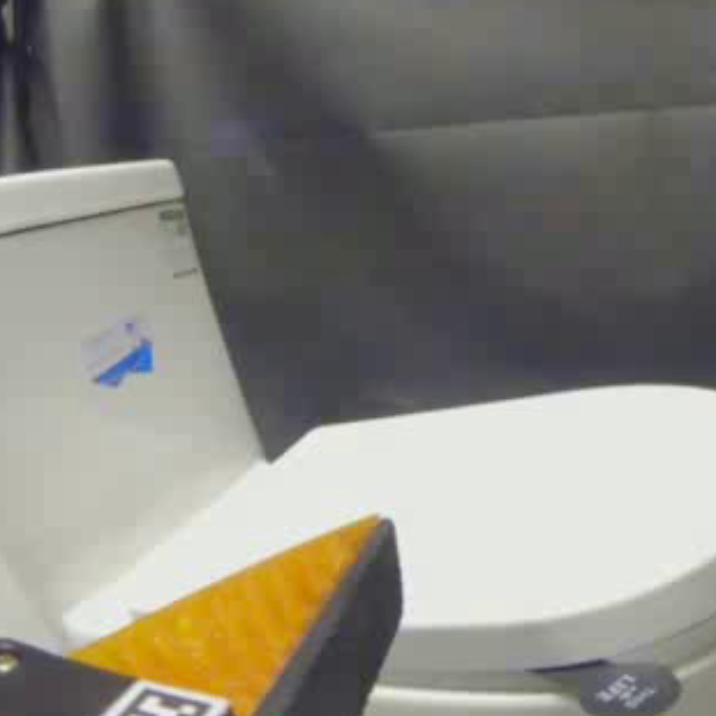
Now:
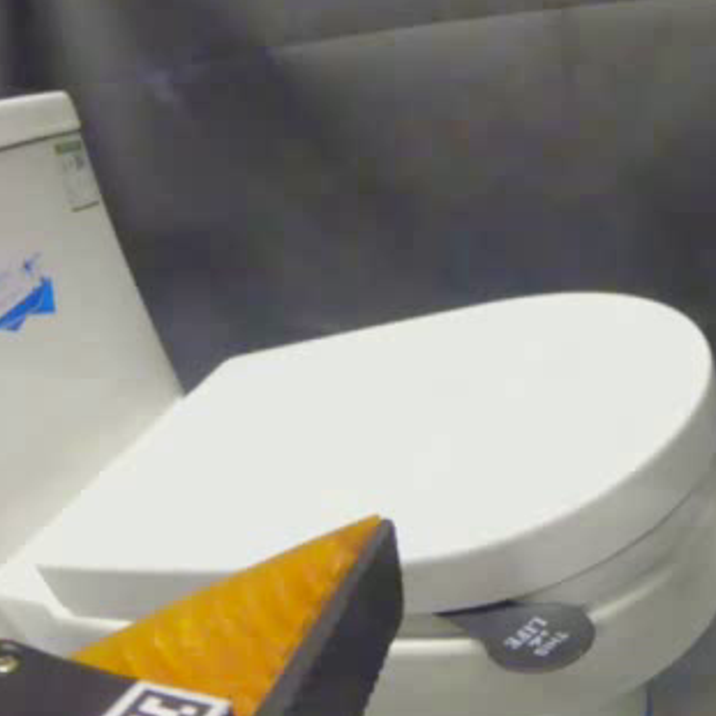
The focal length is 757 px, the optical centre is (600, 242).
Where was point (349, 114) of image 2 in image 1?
[443, 198]
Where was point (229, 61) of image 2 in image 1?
[327, 139]
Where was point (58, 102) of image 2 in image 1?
[164, 171]
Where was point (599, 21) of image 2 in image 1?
[687, 121]
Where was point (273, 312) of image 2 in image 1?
[361, 388]
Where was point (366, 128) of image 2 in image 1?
[458, 213]
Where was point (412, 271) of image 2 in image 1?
[494, 352]
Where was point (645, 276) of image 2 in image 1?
out of view
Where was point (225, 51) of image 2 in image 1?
[323, 130]
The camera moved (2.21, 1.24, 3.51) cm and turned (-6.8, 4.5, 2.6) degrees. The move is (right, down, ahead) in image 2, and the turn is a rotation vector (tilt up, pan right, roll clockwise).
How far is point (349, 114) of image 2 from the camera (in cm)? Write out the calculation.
In image 1: (443, 198)
Lens distortion: too large to triangulate
Depth by eye ≈ 73.8 cm
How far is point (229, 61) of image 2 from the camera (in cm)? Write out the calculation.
In image 1: (327, 139)
Lens distortion: too large to triangulate
Depth by eye ≈ 72.4 cm
